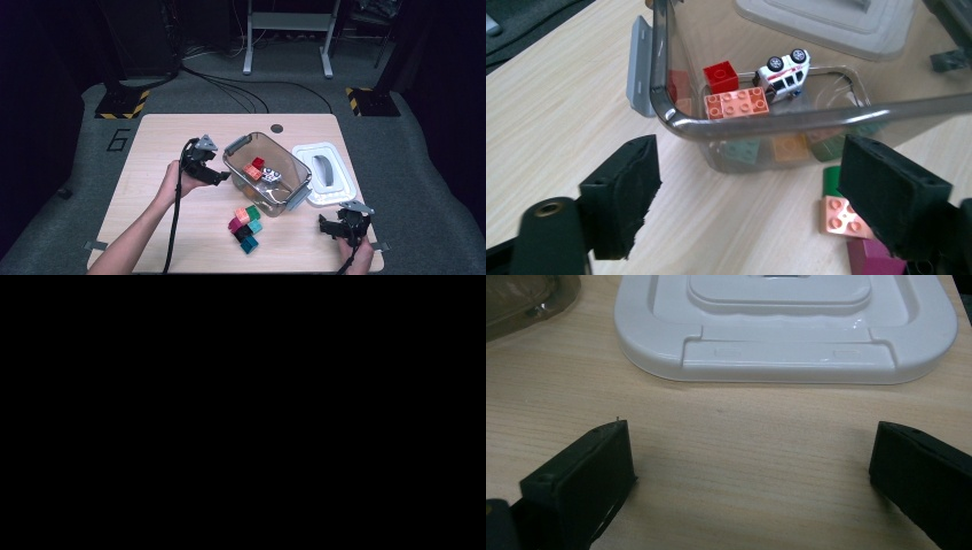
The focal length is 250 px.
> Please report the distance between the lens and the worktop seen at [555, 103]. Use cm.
30.2
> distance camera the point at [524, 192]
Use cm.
25.5
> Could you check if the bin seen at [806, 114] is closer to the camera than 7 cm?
Nope.
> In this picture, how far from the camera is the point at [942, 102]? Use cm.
13.9
